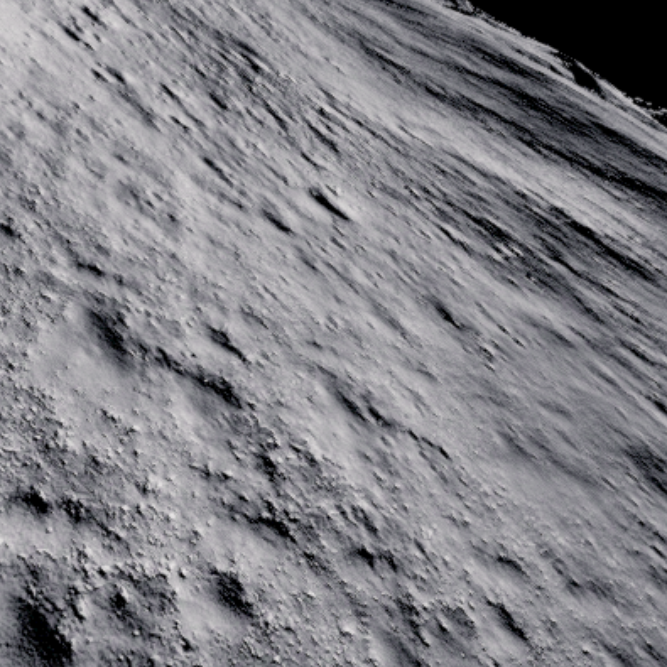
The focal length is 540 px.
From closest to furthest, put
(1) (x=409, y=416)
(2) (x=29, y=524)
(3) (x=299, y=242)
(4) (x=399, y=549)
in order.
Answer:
(2) (x=29, y=524)
(4) (x=399, y=549)
(1) (x=409, y=416)
(3) (x=299, y=242)

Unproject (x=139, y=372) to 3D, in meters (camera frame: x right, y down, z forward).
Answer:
(-2.72, 0.55, 7.29)

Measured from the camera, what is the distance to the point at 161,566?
219 inches

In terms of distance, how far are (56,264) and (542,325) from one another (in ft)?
46.3

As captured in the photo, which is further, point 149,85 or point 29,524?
point 149,85

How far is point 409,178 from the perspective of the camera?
22.5 metres

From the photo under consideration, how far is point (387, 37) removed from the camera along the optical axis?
170ft

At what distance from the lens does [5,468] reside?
531cm

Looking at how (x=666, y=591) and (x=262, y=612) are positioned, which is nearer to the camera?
(x=262, y=612)

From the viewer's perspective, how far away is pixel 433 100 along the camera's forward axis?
1561 inches

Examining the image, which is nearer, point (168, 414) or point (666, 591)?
point (168, 414)

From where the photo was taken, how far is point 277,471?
7400 millimetres

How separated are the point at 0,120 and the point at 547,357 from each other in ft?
46.8

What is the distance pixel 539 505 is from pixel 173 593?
719 centimetres

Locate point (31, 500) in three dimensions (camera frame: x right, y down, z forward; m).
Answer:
(-3.11, 1.71, 5.24)

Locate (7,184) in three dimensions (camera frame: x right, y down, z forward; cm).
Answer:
(-539, -244, 849)

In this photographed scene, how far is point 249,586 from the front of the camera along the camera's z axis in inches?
235

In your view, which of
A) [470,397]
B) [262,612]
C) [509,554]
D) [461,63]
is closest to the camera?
[262,612]

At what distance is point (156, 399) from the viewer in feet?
23.4

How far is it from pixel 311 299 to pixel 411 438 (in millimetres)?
3563

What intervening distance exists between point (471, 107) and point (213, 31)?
84.3 ft

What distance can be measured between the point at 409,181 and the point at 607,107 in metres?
70.7

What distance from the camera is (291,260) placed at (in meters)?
12.1
